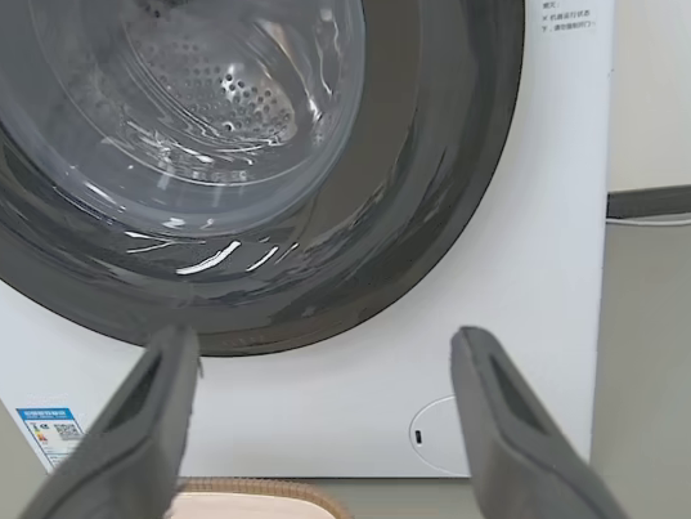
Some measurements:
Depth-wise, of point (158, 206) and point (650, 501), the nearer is point (158, 206).
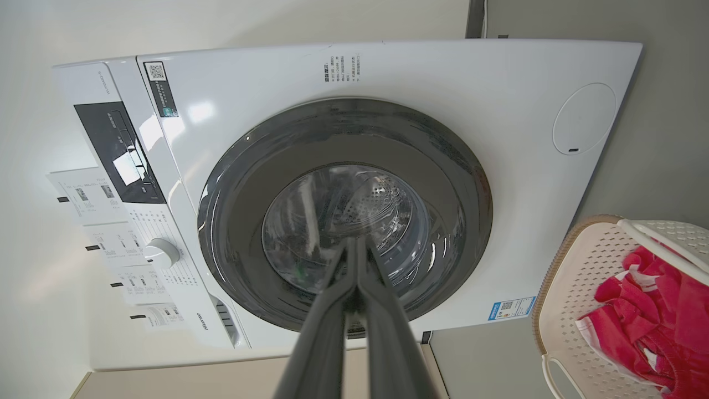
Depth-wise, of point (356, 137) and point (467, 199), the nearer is point (356, 137).
